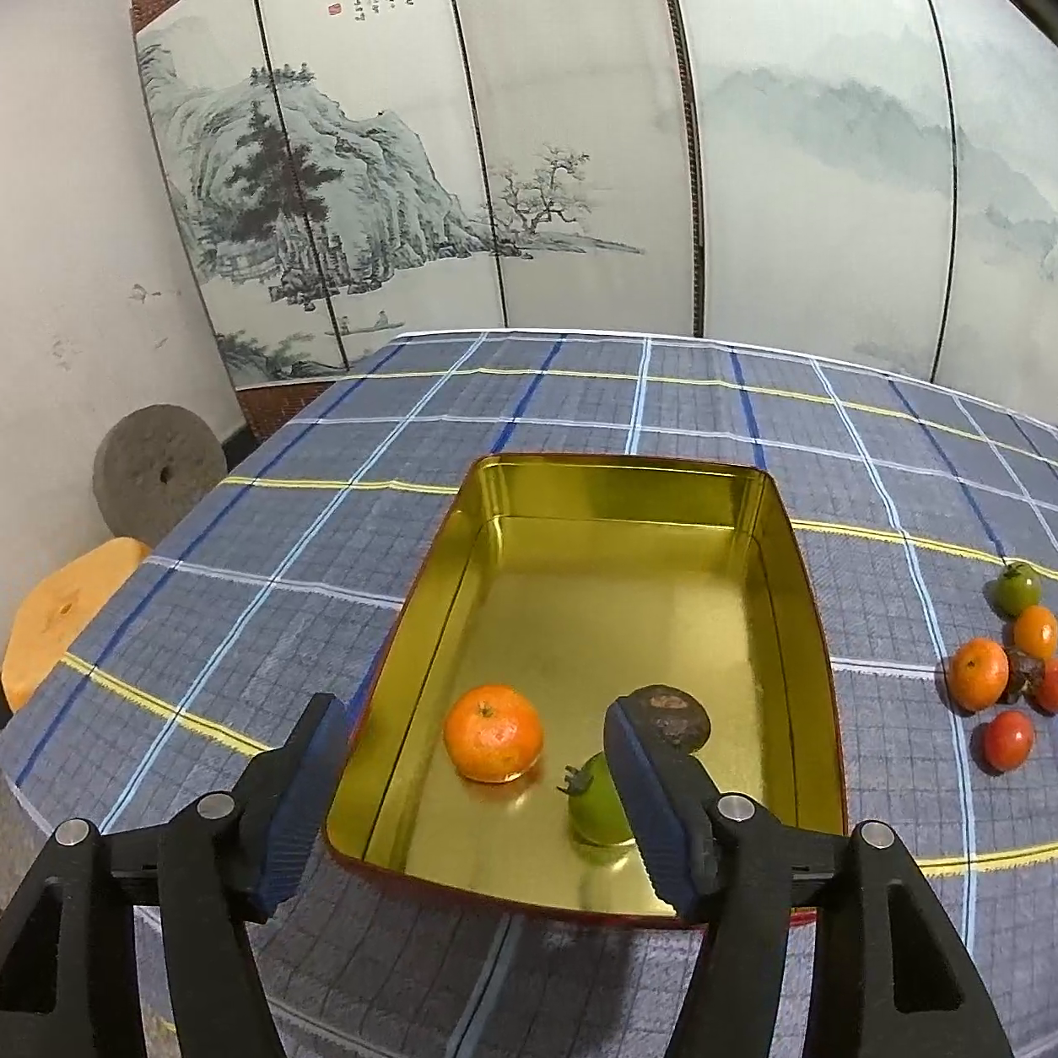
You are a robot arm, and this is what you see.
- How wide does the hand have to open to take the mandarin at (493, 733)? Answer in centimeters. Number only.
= 4
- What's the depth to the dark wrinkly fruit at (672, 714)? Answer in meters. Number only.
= 0.19
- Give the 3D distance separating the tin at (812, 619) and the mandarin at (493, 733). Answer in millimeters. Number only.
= 141
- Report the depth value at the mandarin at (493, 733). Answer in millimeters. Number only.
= 191
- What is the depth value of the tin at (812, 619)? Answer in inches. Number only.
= 7
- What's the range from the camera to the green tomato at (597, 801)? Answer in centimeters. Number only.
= 16
